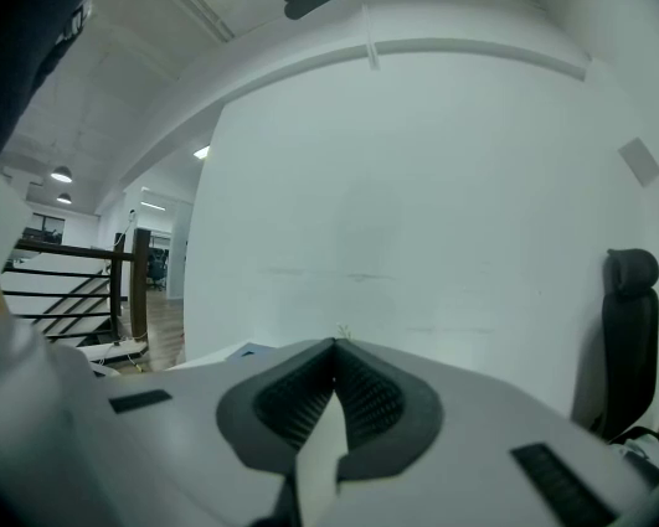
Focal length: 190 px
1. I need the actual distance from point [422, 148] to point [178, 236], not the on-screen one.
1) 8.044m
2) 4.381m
2
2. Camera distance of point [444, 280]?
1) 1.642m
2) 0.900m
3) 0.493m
3
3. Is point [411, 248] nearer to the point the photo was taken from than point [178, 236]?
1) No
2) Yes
2
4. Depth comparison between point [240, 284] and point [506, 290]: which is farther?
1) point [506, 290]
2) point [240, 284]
2
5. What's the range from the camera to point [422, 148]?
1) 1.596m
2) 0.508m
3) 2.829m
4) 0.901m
2
